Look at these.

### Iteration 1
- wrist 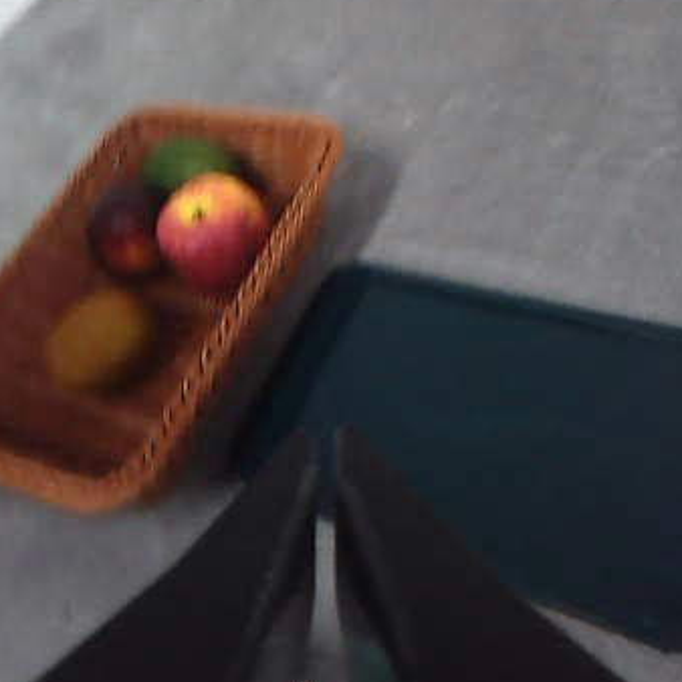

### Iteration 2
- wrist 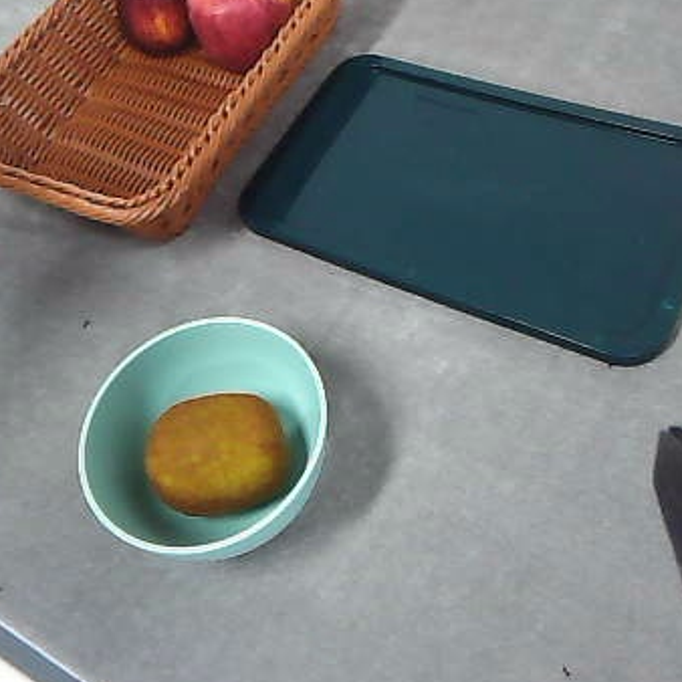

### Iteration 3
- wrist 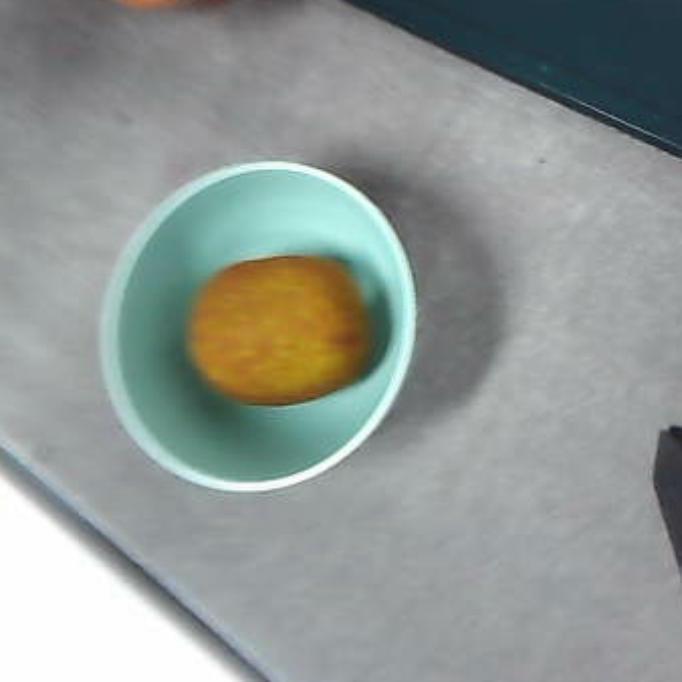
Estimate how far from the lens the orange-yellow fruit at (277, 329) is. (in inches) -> 13.3 inches
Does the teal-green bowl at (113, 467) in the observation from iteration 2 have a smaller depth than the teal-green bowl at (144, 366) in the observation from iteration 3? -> no
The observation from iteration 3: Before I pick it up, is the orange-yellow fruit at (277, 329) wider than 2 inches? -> yes
